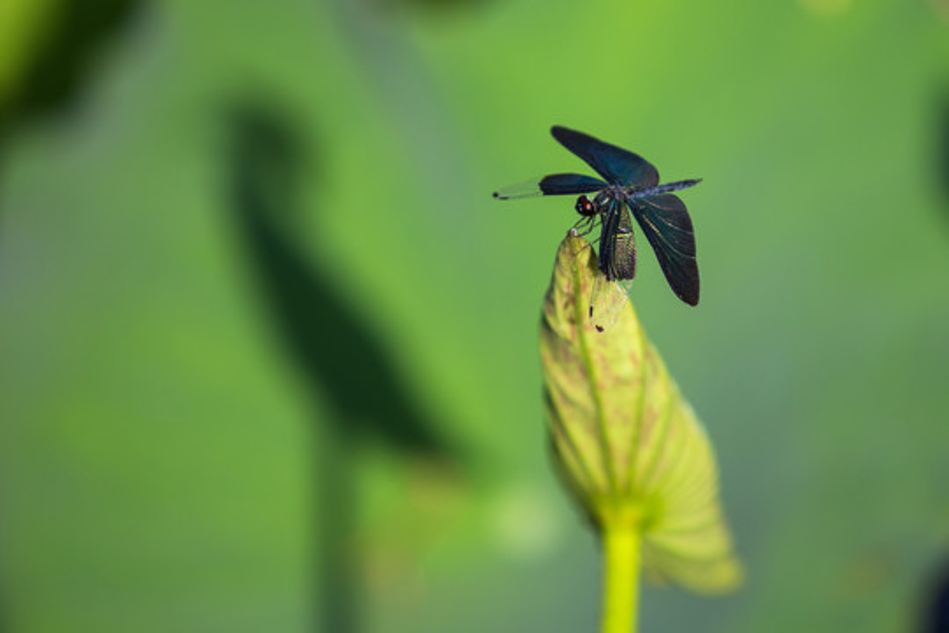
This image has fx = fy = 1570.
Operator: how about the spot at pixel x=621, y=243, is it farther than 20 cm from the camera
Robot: Yes
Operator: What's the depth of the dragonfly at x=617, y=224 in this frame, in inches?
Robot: 16.8 in
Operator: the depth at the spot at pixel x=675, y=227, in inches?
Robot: 16.2 in
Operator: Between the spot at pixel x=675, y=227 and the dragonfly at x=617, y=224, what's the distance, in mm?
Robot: 20 mm
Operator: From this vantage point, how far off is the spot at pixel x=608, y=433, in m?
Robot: 0.421 m
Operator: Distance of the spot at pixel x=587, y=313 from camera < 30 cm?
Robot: No
